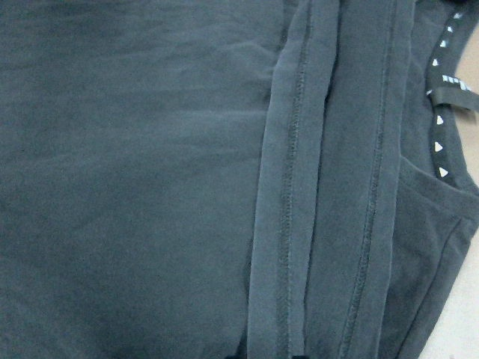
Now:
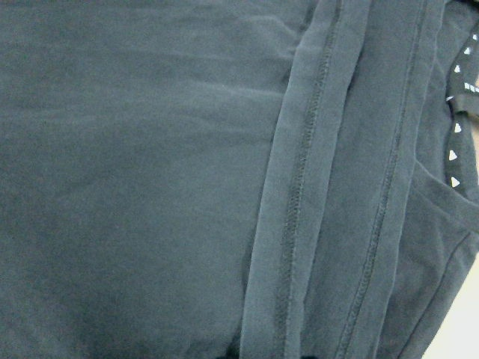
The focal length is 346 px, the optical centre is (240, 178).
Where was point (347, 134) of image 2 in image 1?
[331, 141]
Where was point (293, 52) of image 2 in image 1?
[271, 72]
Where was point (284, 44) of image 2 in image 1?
[263, 65]
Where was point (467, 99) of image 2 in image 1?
[446, 91]
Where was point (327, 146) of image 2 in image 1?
[311, 154]
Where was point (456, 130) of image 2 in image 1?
[439, 122]
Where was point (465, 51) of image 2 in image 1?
[441, 44]
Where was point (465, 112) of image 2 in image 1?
[446, 104]
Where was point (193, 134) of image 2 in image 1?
[187, 160]
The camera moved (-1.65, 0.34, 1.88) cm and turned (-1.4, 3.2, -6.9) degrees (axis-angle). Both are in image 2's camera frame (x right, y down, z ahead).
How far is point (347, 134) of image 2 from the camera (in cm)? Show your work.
Same point in image 1: (331, 141)
Lens distortion: small
With the camera's turn undone = (331, 141) rotated by (1.4, -3.2, 6.9) degrees = (315, 143)
Shift in x = 315 - 347 = -32 px
Pixels from centre = 315 - 240 = 75 px
Depth = (focal length * move right - pixels from centre * move ahead) / shift = (346 * (-1.65) - 75 * 1.88) / (-32) = (-570.9 - 141) / (-32) = -711.9 / (-32) = 22.2 cm
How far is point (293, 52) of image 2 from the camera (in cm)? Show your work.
Same point in image 1: (271, 72)
Lens distortion: small
With the camera's turn undone = (271, 72) rotated by (1.4, -3.2, 6.9) degrees = (265, 67)
Shift in x = 265 - 293 = -28 px
Pixels from centre = 265 - 240 = 25 px
Depth = (focal length * move right - pixels from centre * move ahead) / shift = (346 * (-1.65) - 25 * 1.88) / (-28) = (-570.9 - 47) / (-28) = -617.9 / (-28) = 22.1 cm
